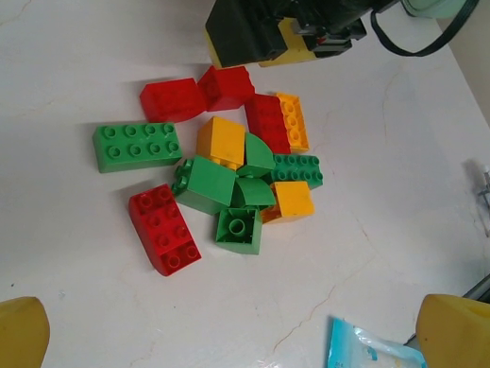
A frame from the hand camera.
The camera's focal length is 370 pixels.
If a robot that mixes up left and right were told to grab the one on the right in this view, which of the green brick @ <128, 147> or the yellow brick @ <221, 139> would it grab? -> the green brick
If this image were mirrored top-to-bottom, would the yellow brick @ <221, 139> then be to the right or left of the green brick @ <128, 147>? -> right
